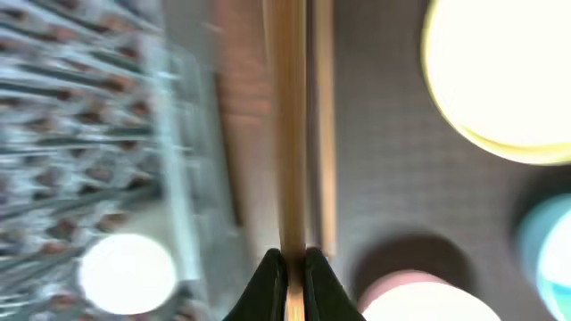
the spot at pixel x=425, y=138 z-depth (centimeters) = 25.9
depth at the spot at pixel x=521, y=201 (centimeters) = 25.8
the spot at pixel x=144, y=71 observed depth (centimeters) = 26.3
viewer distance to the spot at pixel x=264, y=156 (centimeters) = 27.6
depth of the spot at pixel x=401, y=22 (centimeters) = 25.0
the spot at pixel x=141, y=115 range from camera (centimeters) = 26.8
